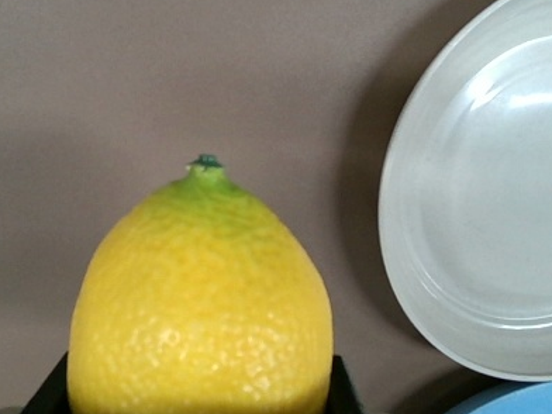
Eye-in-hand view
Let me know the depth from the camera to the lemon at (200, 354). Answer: 107 millimeters.
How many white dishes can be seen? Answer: There is one white dish, partly in view.
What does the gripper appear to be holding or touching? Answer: A yellow lemon
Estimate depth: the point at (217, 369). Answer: 108 millimeters.
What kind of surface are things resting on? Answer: A plain greyish-brown surface
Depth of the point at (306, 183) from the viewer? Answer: 258 millimeters.
